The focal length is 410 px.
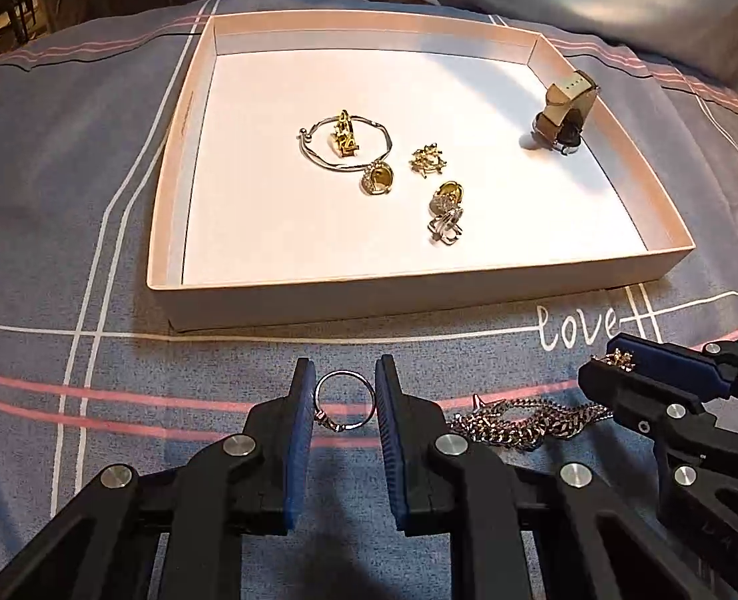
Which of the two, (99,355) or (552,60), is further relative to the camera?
(552,60)

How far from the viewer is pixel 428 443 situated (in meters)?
0.08

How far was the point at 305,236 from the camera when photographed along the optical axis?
0.664 feet

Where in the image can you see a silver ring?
[343,400]

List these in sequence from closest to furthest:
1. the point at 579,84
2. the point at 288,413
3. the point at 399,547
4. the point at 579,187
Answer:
the point at 288,413 → the point at 399,547 → the point at 579,84 → the point at 579,187

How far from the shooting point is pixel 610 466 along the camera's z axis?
0.16 m

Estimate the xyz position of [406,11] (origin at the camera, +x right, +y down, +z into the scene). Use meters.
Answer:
(0.044, -0.301, 0.351)

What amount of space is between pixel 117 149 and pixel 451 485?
27.3cm

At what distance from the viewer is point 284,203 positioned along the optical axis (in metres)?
0.21

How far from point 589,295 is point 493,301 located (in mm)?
69

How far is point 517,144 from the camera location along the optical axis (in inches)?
10.26

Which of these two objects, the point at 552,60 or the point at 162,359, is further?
the point at 552,60

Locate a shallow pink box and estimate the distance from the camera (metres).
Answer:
(655, 191), 0.220 metres

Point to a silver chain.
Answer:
(527, 422)

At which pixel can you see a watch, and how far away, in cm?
(563,108), 23.1 cm

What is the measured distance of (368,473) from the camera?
15.4cm

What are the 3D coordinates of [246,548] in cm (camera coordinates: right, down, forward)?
(-4.5, 9.7, 13.1)

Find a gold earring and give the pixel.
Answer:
(621, 359)

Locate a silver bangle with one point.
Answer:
[335, 168]

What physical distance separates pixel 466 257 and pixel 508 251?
0.088 feet

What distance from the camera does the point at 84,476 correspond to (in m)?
0.13

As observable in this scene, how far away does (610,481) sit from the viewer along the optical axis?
159 millimetres

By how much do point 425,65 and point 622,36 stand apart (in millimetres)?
333
